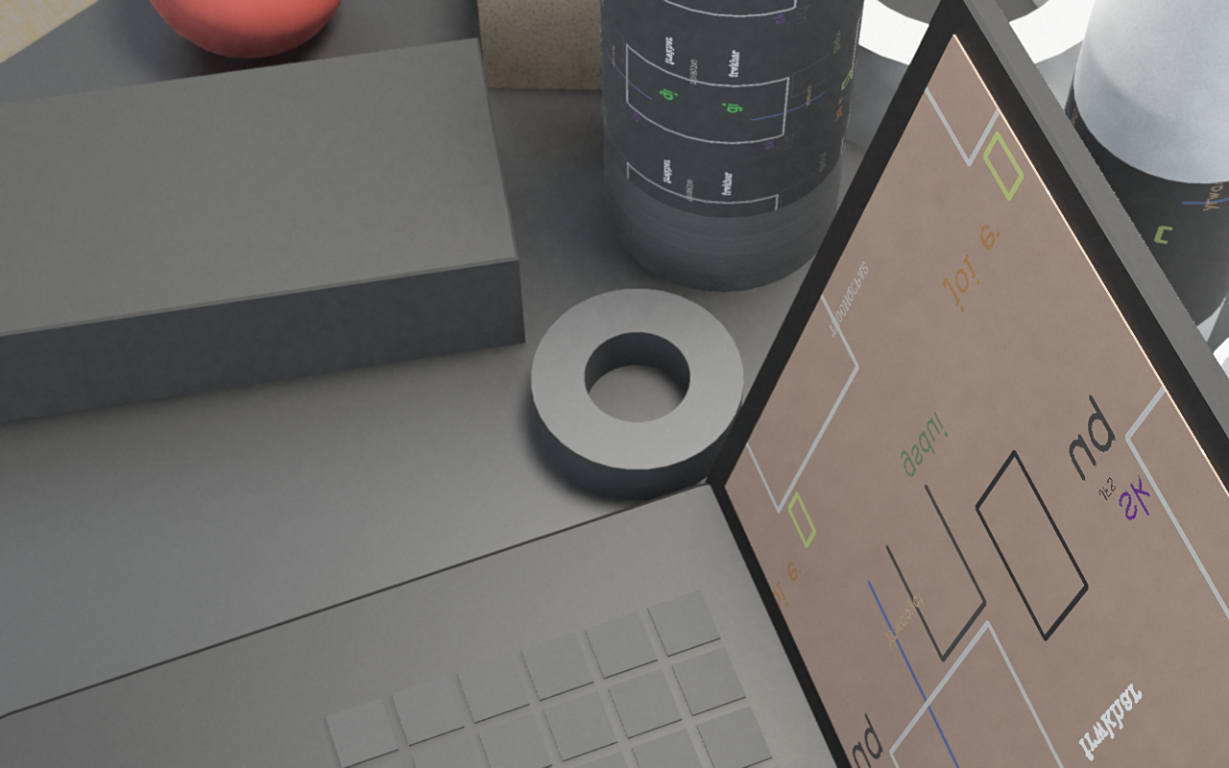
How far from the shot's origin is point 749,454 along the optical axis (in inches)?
23.36

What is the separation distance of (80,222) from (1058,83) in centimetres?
30.8

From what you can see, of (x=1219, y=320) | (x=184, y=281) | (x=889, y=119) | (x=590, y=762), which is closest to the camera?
(x=889, y=119)

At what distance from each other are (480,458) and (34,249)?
146 millimetres

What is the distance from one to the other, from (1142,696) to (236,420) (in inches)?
12.25

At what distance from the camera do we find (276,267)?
0.621 m

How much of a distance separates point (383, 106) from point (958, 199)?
235mm

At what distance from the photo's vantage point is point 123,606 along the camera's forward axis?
616 millimetres

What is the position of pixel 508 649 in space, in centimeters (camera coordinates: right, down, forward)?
(-3.0, 7.5, 59.4)

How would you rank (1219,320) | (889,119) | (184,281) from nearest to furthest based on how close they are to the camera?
(889,119) → (184,281) → (1219,320)

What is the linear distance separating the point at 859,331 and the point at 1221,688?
0.144 meters

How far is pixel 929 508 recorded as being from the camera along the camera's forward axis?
0.509m

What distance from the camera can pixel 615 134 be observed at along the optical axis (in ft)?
2.089

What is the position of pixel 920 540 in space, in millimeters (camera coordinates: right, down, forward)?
(75, 38, 515)

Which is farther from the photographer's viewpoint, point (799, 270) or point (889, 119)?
point (799, 270)

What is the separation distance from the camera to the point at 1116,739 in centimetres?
45.3

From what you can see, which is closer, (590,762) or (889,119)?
(889,119)

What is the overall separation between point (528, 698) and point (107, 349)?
0.539 ft

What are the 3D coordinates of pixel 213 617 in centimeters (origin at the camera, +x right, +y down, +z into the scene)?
(-11.6, 6.8, 61.4)

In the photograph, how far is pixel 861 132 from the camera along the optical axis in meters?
0.696

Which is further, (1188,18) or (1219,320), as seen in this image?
(1219,320)

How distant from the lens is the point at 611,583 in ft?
1.985

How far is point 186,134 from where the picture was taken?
2.125 ft
